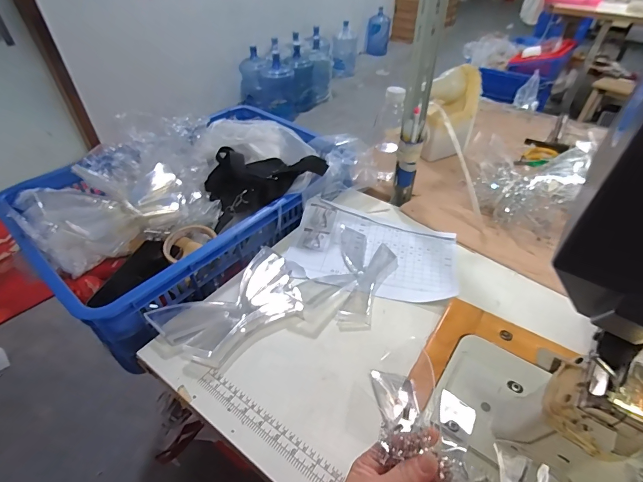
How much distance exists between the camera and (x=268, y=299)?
53.4 centimetres

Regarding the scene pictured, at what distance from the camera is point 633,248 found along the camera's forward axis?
0.518 feet

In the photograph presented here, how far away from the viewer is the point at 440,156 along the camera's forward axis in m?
0.871

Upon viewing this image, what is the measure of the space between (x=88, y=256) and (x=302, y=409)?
1.344ft

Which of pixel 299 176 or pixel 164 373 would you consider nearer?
pixel 164 373

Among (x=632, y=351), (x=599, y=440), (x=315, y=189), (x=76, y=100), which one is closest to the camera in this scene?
(x=632, y=351)

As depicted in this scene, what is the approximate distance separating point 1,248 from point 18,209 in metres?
1.236

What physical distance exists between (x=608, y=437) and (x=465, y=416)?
0.143 m

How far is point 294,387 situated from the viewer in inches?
17.42

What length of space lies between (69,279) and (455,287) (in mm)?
600

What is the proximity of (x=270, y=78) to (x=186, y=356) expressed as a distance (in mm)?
2189

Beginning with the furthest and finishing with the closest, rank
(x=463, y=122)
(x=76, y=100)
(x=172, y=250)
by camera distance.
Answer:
(x=76, y=100) > (x=463, y=122) > (x=172, y=250)

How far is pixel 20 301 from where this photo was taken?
1.366m

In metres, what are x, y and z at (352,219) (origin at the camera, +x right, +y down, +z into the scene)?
(0.060, -0.041, 0.686)

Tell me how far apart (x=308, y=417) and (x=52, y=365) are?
3.948ft

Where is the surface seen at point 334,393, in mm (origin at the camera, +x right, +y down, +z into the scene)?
(16, 192, 438)

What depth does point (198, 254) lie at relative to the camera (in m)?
0.548

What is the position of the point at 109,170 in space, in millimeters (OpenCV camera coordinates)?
(-412, -138, 692)

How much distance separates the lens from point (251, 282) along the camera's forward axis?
54.9 centimetres

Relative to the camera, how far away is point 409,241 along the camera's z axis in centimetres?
64.9

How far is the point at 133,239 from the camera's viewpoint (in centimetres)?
59.5

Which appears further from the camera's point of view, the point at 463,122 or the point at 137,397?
the point at 137,397

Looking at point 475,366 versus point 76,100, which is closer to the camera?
point 475,366
